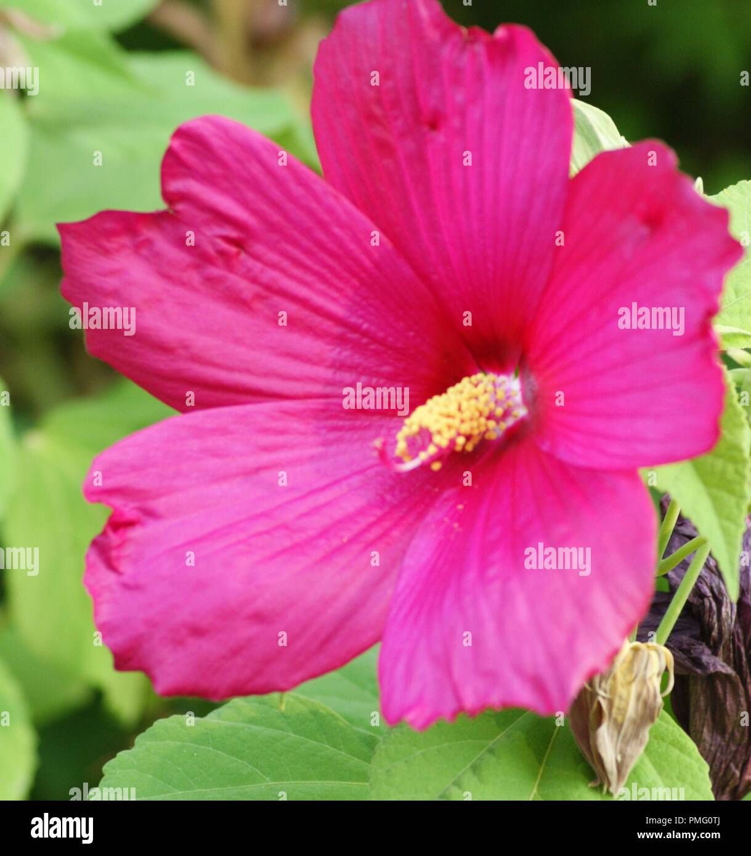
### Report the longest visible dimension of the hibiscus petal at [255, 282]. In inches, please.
Somewhere around 3.6 inches.

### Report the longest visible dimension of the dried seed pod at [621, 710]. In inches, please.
Somewhere around 1.2 inches.

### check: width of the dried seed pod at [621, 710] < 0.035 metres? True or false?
true

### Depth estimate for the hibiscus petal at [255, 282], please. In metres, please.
About 0.385 metres from the camera.

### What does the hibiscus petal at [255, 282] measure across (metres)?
Just about 0.056 metres.

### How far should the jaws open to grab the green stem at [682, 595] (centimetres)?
0.3 centimetres wide.

